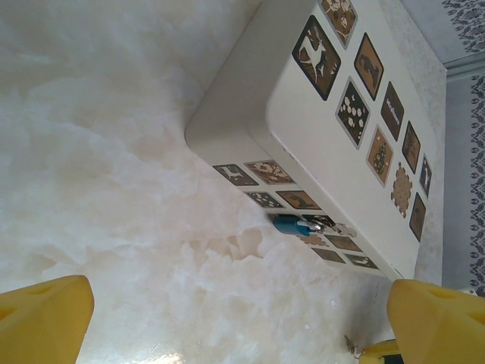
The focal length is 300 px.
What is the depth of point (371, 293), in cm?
40.9
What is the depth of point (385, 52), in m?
0.250
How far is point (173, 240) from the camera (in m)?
0.208
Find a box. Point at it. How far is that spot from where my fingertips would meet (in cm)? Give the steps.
Where the fingertips would meet: at (240, 293), depth ≈ 9.4 cm
Box: at (318, 136), depth ≈ 18.1 cm
Forward = object depth − fingertip depth = 18.1 − 9.4 = 8.7 cm
Right of the fingertips ≈ 4.8 cm
Down from the fingertips ≈ -6.3 cm
Distance = √(forward² + right² + down²) = √(8.7² + 4.8² + (-6.3)²) = 11.8 cm
